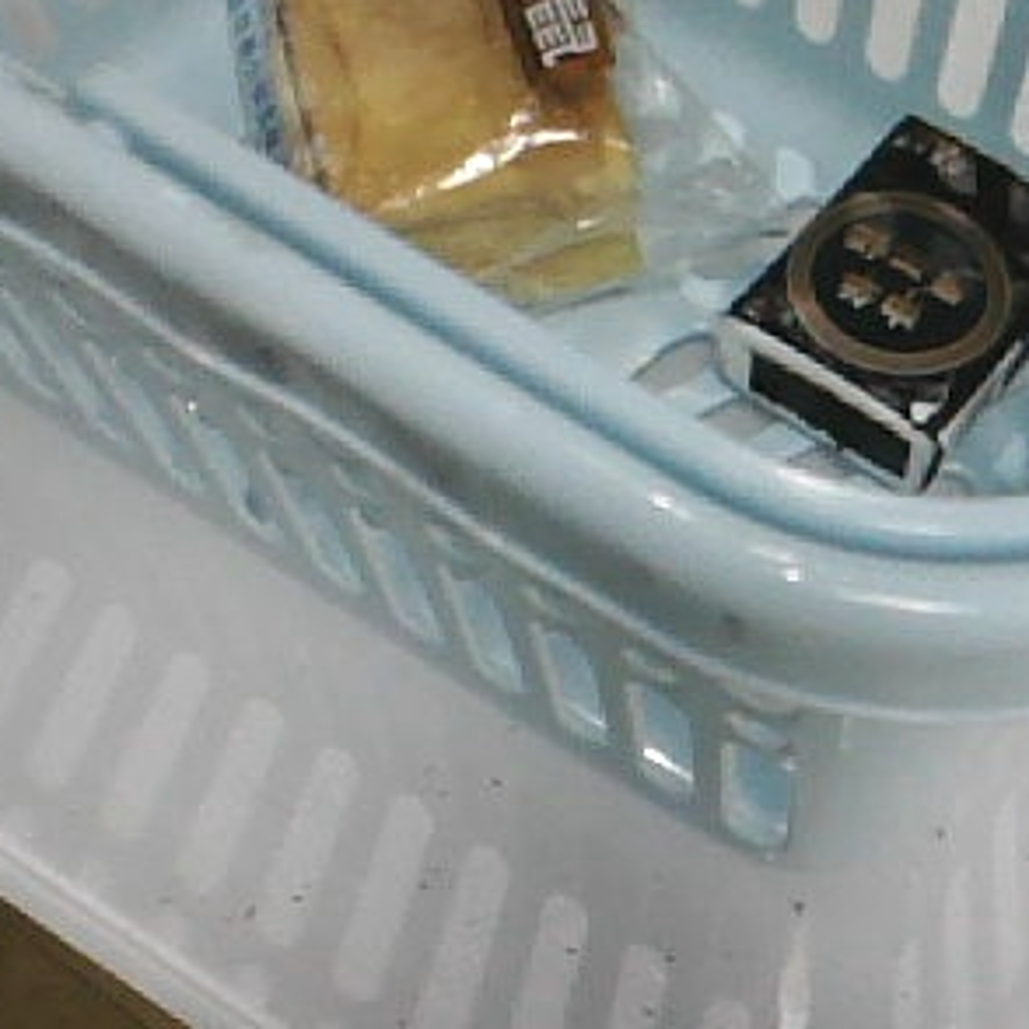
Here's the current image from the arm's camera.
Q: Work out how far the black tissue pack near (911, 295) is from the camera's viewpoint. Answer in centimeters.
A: Looks like 37 centimeters.
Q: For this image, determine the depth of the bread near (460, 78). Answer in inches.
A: It's about 14 inches away.
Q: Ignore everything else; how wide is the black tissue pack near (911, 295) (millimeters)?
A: I'd put it at 74 millimeters.
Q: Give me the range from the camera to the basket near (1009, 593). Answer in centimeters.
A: Close to 16 centimeters.
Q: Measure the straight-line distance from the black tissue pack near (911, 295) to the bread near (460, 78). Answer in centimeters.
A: Best guess: 10 centimeters.
